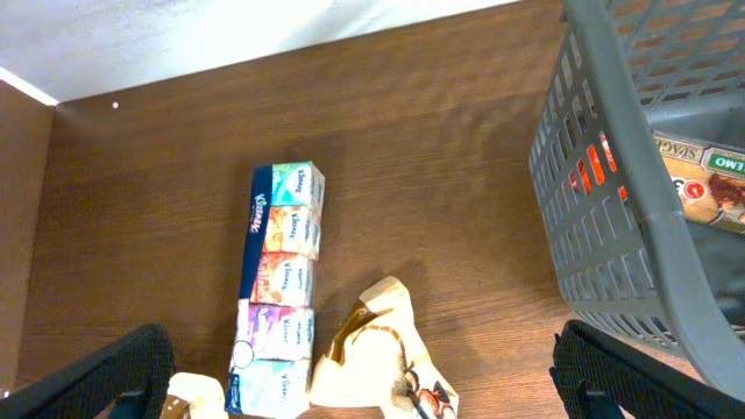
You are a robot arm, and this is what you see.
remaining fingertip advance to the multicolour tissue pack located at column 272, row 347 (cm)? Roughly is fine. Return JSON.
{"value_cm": 21}
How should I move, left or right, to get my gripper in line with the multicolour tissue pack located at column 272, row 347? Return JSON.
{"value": "left"}
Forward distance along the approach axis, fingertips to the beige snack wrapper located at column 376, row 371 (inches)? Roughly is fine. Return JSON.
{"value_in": 8}
